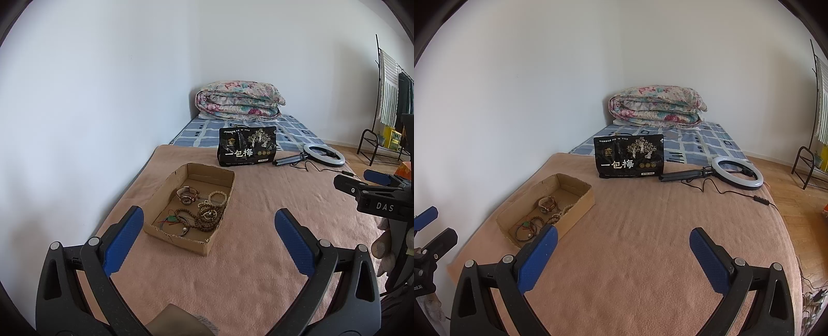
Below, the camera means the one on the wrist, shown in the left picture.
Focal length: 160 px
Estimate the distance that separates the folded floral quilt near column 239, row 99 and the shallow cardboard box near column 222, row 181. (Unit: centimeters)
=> 92.3
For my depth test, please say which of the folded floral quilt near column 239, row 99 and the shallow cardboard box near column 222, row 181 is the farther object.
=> folded floral quilt
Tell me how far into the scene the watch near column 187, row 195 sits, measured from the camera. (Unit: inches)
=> 18.1
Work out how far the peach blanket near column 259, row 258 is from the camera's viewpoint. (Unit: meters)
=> 0.281
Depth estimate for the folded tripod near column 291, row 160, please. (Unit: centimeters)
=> 60.9
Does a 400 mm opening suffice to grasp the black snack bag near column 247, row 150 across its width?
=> yes
